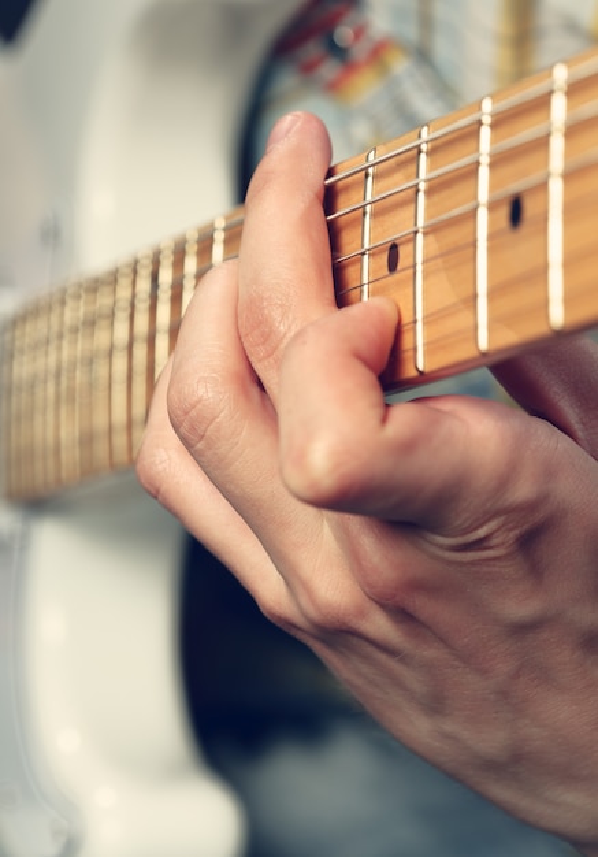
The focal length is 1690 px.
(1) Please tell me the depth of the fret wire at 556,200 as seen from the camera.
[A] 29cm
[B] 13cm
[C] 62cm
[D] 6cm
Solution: [A]
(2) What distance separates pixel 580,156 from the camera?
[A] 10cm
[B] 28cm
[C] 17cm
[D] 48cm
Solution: [B]
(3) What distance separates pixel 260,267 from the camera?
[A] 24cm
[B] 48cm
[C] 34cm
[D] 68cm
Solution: [C]
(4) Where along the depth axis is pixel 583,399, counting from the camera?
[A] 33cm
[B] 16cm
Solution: [A]
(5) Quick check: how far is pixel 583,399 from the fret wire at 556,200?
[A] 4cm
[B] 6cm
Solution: [B]
